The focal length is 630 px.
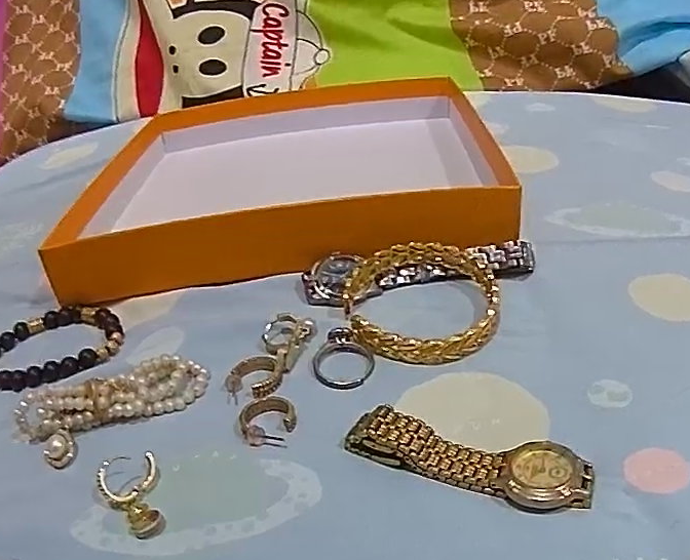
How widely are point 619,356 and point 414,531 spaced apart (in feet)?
0.321

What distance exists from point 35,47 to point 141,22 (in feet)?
0.507

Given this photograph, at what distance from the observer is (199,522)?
16.2 centimetres

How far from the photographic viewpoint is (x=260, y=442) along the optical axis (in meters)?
0.185

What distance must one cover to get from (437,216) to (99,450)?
152 mm

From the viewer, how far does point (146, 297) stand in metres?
0.270

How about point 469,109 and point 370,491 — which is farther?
point 469,109

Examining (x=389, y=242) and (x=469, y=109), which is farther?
(x=469, y=109)

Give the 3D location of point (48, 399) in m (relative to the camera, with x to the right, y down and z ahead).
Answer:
(-0.102, 0.036, 0.199)

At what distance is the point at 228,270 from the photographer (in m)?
0.264

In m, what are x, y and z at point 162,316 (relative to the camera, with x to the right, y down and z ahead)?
(-0.075, 0.013, 0.255)

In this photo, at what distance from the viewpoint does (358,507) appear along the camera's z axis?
16.0 centimetres

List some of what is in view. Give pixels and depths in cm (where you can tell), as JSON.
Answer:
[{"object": "silver watch", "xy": [332, 275], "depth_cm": 25.0}, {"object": "pearl bracelet", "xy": [111, 400]}, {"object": "black bead bracelet", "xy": [51, 349]}, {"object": "ring", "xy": [342, 364]}, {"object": "empty orange box", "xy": [285, 246], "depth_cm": 25.8}, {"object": "gold watch", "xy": [475, 460], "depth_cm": 16.6}]

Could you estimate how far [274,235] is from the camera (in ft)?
0.837

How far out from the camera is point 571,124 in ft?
1.358

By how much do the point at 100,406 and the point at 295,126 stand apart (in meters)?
0.279

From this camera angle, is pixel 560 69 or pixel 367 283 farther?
pixel 560 69

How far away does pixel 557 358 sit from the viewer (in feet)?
0.665
